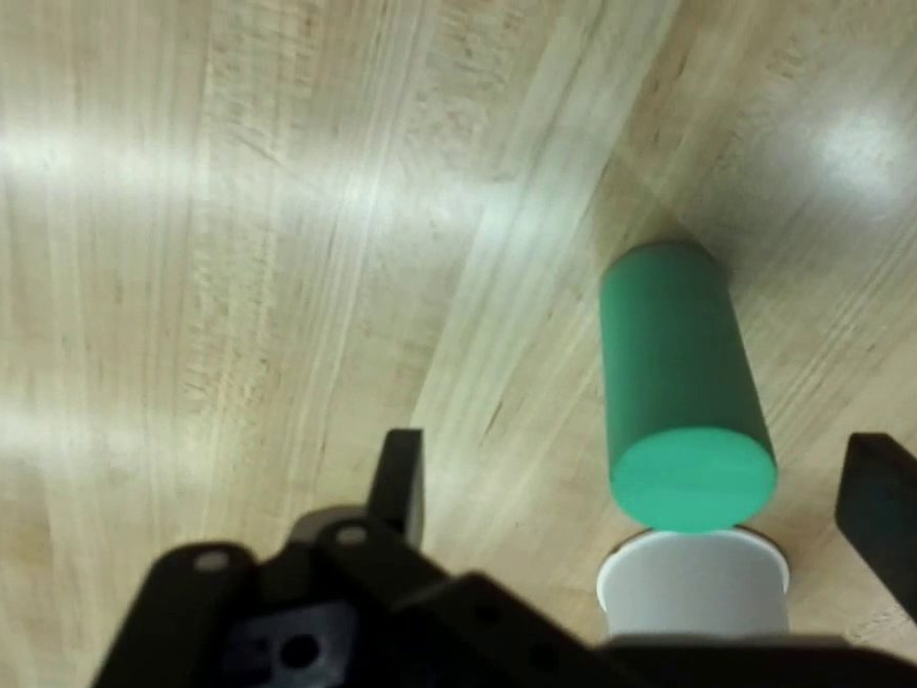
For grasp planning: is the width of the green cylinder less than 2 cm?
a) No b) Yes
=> a
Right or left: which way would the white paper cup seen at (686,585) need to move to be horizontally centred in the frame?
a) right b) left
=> b
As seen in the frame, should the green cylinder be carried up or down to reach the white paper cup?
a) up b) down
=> b
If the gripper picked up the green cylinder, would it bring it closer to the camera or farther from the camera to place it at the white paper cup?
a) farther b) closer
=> a
